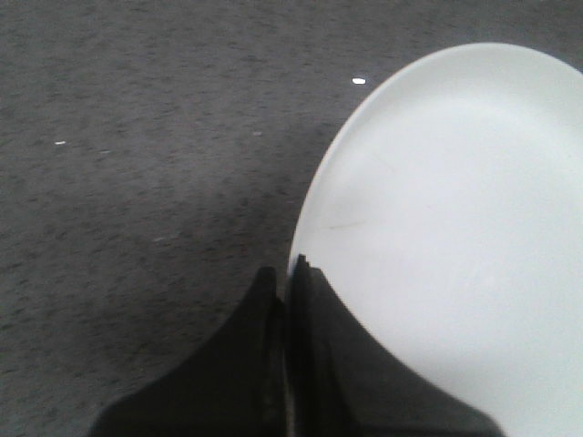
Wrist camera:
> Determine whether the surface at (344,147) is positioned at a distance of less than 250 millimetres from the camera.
Yes.
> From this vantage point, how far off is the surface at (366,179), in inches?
Around 6.4 inches.
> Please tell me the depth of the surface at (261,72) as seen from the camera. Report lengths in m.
Around 0.308 metres.
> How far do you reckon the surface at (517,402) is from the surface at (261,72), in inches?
Around 9.4 inches.
